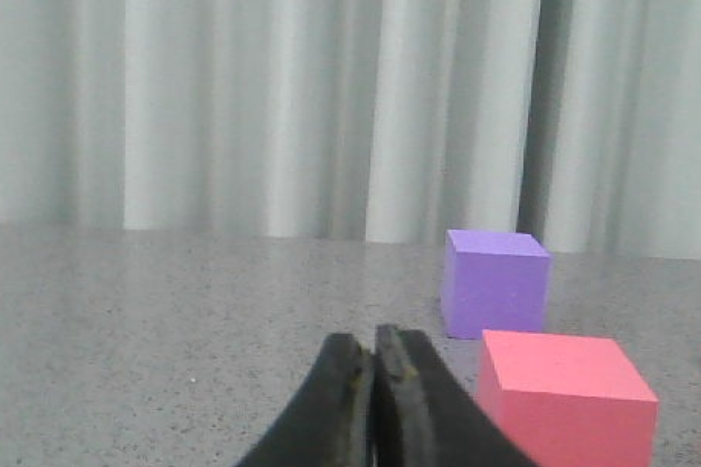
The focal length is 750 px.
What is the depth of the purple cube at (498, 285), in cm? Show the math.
Actual span ≈ 6.8 cm
Opposite edges: (443, 282), (547, 289)
Apparent span = √((547 - 443)² + (289 - 282)²) = 104 px
Distance = focal length · actual span / apparent span = 750 · 6.8 / 104 = 49.0 cm
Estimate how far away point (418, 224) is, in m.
0.747
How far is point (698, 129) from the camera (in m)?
0.722
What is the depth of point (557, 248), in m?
0.740
